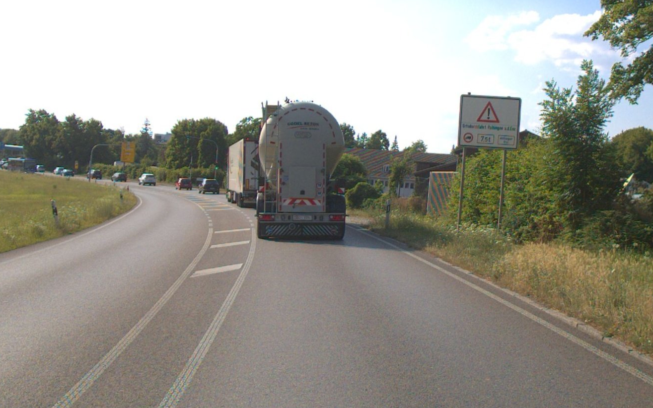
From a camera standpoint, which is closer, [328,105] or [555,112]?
[555,112]

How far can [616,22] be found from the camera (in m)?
26.9

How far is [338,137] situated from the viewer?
2291 cm

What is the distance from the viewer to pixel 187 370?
6.79 meters

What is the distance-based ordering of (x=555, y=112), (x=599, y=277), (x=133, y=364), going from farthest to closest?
(x=555, y=112), (x=599, y=277), (x=133, y=364)

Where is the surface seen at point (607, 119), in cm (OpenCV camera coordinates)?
(675, -194, 1901)

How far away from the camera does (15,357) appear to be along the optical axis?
289 inches

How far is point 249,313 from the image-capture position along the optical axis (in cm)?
976

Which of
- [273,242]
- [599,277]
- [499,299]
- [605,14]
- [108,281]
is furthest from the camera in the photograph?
[605,14]

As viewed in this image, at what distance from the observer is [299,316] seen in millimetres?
9715

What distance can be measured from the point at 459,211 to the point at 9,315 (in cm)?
2129

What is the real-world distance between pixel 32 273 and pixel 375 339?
8.31 m

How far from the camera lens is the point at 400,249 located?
19.8 meters

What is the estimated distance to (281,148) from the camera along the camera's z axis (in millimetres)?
24860

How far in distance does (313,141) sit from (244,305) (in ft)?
40.9

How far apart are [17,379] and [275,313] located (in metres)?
3.78

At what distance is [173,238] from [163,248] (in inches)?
149

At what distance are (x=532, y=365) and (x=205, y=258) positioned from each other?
10.9m

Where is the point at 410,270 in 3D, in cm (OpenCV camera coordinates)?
(156, 118, 1489)

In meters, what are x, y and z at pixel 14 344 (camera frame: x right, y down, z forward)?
(-3.01, 1.29, 7.91)

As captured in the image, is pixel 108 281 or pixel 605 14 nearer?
pixel 108 281

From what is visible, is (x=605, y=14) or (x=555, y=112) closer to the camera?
(x=555, y=112)

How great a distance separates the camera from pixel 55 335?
8.34 meters
